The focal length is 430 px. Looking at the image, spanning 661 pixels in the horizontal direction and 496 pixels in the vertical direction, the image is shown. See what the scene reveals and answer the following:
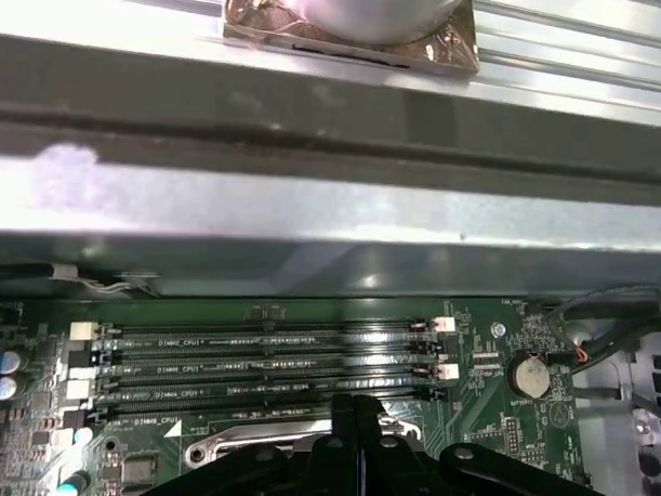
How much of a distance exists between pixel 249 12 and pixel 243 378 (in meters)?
0.192

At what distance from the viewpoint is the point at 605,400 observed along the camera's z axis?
0.813 feet

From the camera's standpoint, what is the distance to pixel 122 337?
16.9 cm

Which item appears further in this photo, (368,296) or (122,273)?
(368,296)

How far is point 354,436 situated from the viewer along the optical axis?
119 millimetres

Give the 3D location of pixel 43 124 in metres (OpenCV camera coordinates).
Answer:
(-0.027, -0.012, 0.040)

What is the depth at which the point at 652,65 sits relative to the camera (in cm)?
32.7

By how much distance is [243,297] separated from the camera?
184mm

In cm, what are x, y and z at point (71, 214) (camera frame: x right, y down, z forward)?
(-2.4, -0.3, 3.9)

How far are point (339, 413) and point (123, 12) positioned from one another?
22.6 cm

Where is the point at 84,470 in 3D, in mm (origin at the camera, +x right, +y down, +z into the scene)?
(-93, 84, 159)

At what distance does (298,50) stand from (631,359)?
0.892ft

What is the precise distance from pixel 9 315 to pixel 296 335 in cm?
11.3

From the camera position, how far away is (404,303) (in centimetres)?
20.1

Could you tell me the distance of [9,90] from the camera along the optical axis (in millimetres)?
39

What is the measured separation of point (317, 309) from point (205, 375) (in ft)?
0.182

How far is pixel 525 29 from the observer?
0.300 metres

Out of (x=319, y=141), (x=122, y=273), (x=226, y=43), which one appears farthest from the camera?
(x=226, y=43)

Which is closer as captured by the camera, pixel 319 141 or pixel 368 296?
pixel 319 141

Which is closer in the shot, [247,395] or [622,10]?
[247,395]

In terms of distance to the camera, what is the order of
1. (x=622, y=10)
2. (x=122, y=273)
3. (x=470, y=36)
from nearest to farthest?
(x=122, y=273), (x=470, y=36), (x=622, y=10)

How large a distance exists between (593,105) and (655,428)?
214mm

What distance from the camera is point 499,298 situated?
22.2 centimetres
